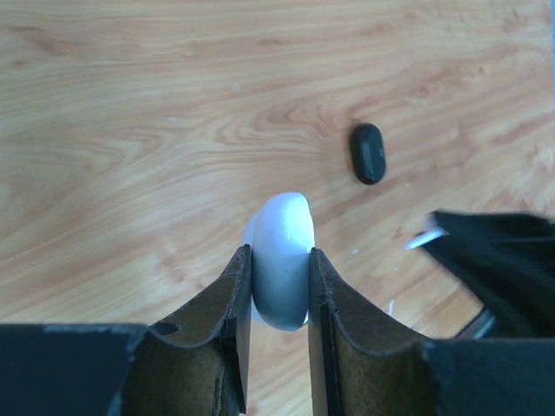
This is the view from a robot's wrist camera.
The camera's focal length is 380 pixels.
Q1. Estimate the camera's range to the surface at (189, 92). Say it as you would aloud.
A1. thirty centimetres

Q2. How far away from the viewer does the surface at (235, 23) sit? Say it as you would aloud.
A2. thirty-two centimetres

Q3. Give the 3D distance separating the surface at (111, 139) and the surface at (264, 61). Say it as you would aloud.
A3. fifteen centimetres

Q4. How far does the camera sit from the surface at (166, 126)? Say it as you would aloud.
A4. thirty centimetres

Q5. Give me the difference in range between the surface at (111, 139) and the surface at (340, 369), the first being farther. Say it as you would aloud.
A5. twenty-one centimetres

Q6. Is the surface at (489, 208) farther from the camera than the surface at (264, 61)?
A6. yes

